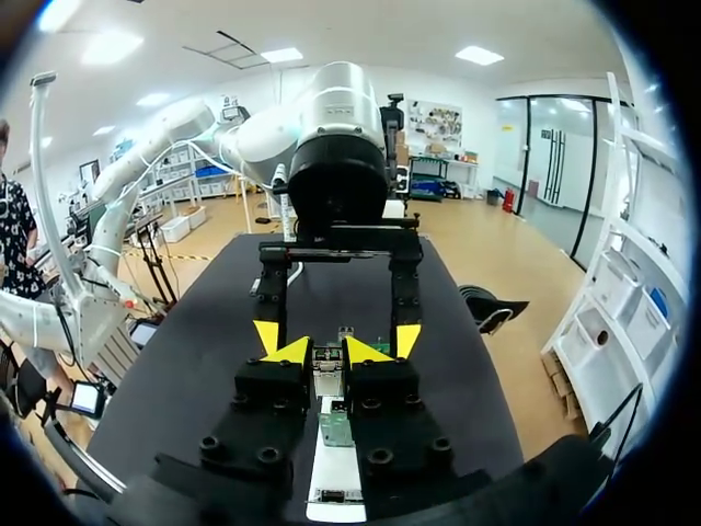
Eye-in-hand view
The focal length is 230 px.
sensor-to-spot at pixel (346, 447) distance: 0.20 metres
nearer of the spot at pixel (461, 137) and the spot at pixel (328, 306): the spot at pixel (328, 306)
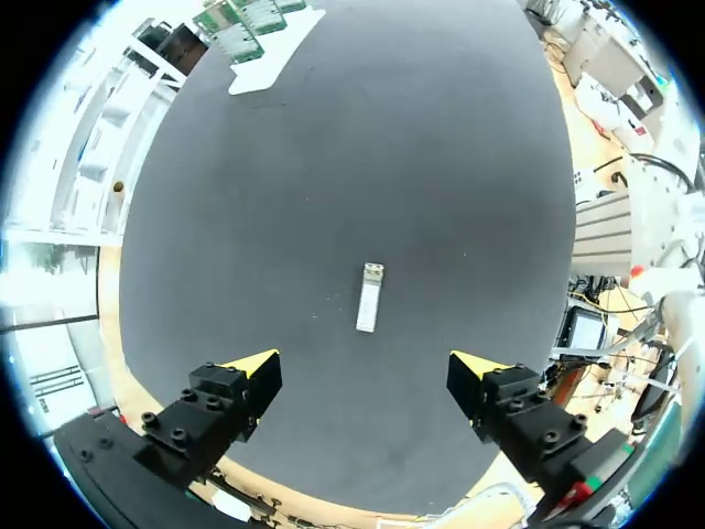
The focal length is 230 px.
sensor-to-spot at pixel (241, 444) distance: 0.21 metres
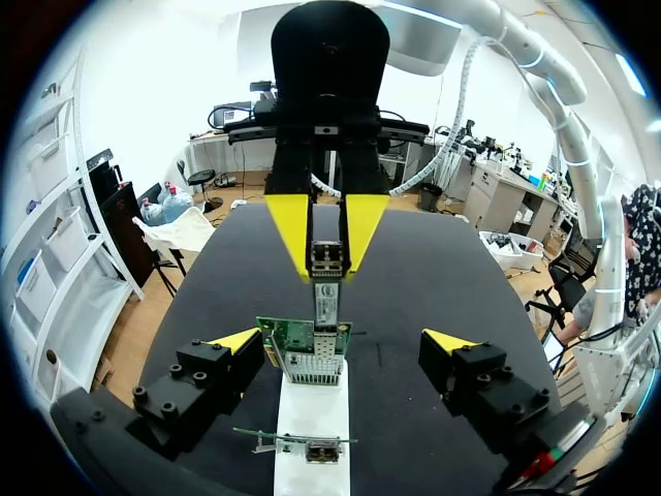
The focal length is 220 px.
sensor-to-spot at pixel (259, 121) distance: 0.12 metres
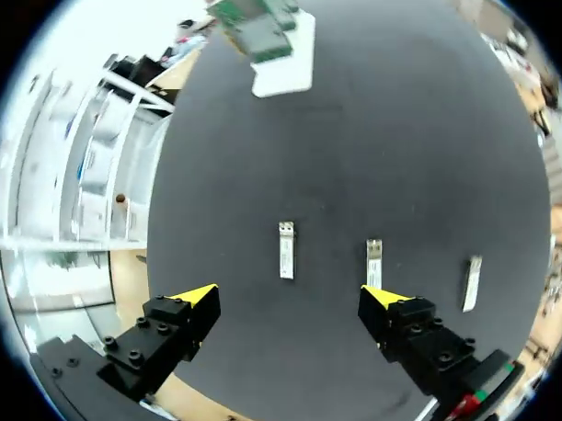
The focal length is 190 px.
sensor-to-spot at pixel (428, 198) distance: 0.15 metres
